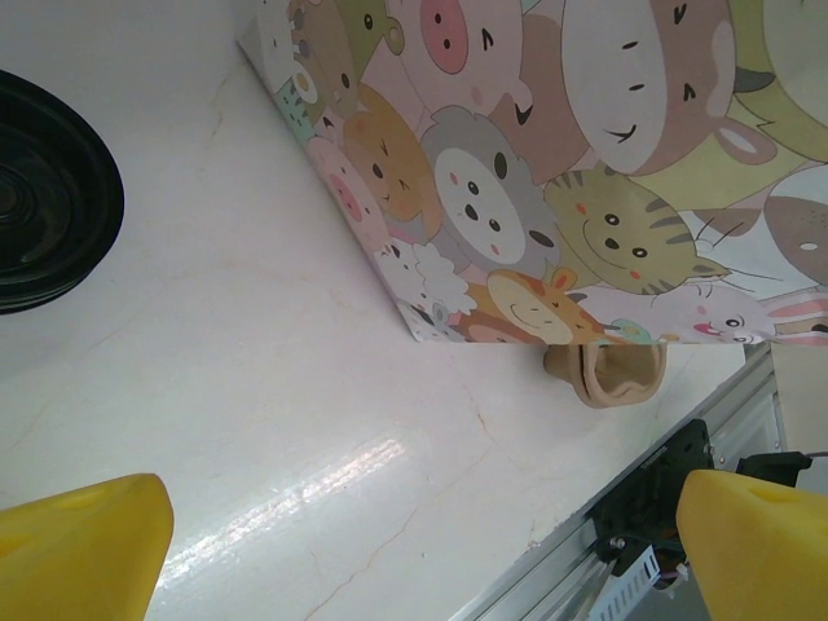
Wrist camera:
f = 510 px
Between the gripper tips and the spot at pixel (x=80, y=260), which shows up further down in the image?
In the image, the gripper tips appear further down.
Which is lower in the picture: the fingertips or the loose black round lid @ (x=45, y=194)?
The fingertips are lower in the picture.
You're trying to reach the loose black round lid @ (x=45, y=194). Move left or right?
The answer is left.
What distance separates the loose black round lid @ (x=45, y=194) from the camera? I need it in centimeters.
Around 20.5 centimetres.
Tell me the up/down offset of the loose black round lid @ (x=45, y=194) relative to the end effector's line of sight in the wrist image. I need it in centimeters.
Move 2.5 centimetres up.
